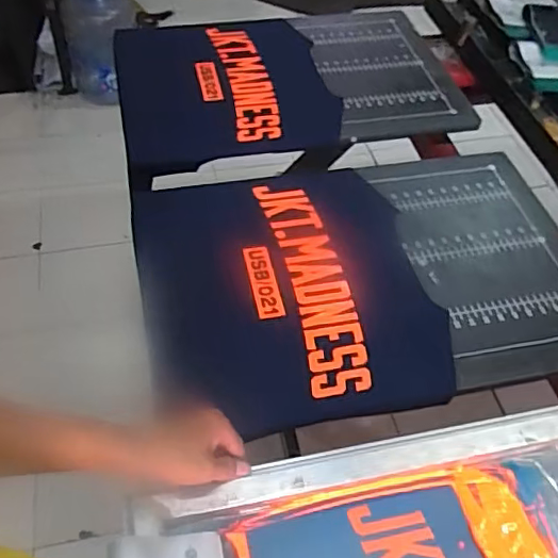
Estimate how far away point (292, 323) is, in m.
0.77
